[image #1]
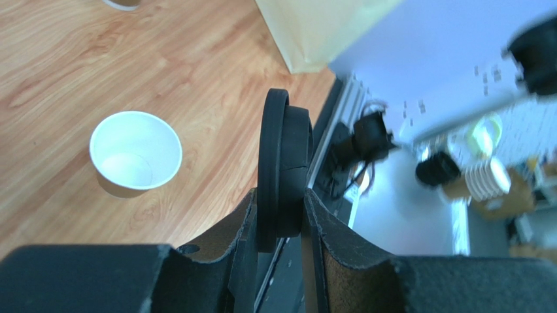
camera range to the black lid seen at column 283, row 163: 5.0 inches
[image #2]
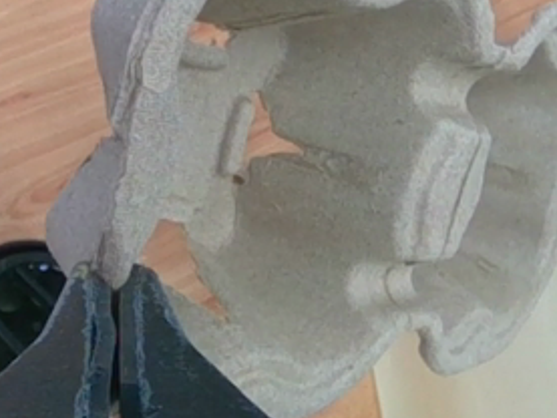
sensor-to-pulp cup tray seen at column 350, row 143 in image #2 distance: 7.8 inches
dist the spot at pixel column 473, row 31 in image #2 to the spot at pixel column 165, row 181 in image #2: 3.1 inches
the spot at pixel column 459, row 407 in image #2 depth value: 19.8 inches
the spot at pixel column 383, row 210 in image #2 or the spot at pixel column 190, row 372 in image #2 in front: The spot at pixel column 190, row 372 in image #2
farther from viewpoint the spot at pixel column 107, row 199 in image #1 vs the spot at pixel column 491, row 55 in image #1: The spot at pixel column 491, row 55 in image #1
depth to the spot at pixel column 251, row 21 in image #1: 25.0 inches
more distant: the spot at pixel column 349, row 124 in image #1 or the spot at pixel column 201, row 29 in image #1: The spot at pixel column 349, row 124 in image #1
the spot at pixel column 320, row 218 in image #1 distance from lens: 3.9 inches
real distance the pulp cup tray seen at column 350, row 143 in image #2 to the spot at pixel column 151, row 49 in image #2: 3.2 inches
